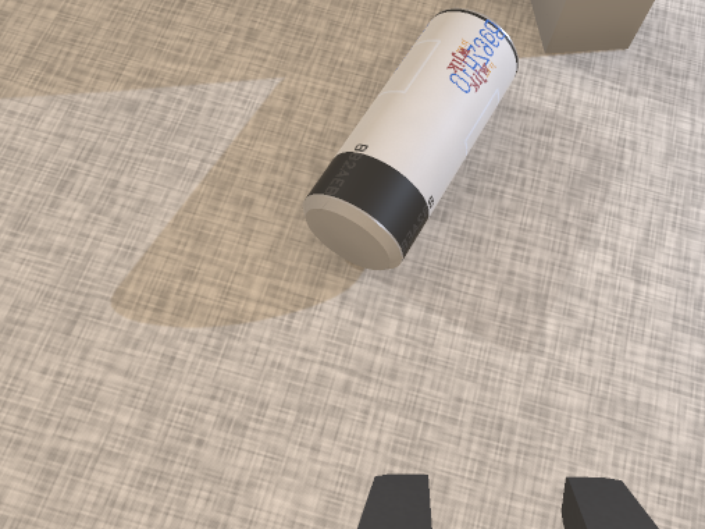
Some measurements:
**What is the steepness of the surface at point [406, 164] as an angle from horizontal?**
Approximately 20°.

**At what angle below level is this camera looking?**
Approximately 67°.

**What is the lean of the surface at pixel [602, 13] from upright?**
Approximately 0°.

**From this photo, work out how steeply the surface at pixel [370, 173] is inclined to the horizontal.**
Approximately 5°.

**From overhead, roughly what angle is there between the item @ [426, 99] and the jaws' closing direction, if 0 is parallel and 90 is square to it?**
Approximately 62°.

